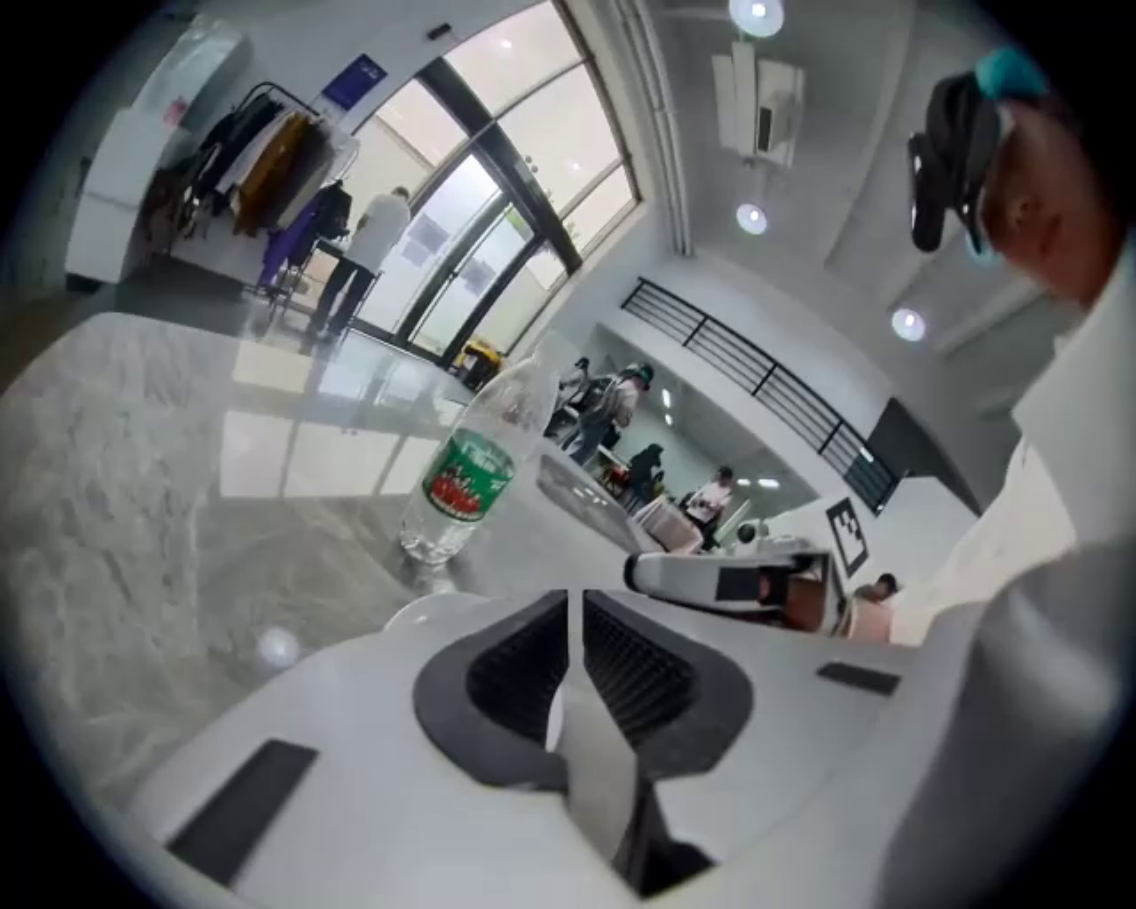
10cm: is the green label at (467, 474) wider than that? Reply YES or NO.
NO

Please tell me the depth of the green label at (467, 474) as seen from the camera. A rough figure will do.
~8in

